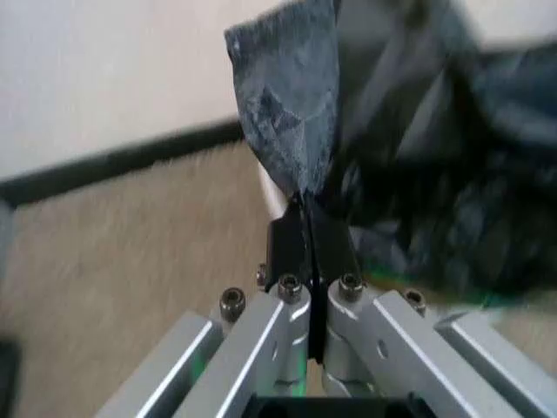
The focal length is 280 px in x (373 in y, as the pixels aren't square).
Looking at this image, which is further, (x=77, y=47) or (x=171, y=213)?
(x=171, y=213)

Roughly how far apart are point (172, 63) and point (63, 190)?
0.966ft

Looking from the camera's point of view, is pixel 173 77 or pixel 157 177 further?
pixel 157 177

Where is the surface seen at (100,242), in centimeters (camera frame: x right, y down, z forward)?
(-31.4, 4.2, 49.7)

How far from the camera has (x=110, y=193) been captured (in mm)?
539

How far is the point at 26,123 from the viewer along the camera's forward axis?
0.443m

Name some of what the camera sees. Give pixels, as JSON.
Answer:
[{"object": "bag", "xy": [291, 114]}]

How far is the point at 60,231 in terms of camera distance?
19.85 inches

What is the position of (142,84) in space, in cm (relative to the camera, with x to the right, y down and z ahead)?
(-22.0, -15.5, 45.7)

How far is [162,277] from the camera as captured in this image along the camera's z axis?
1.550 ft

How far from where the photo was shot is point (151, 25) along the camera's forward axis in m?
0.406

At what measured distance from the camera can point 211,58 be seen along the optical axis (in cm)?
46.5

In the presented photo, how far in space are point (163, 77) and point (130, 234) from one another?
0.708ft

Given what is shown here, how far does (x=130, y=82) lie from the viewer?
0.450 metres

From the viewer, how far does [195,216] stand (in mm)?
524

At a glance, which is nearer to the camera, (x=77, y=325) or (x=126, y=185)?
(x=77, y=325)

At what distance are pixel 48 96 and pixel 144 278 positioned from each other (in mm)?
256

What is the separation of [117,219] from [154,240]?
8.3 cm
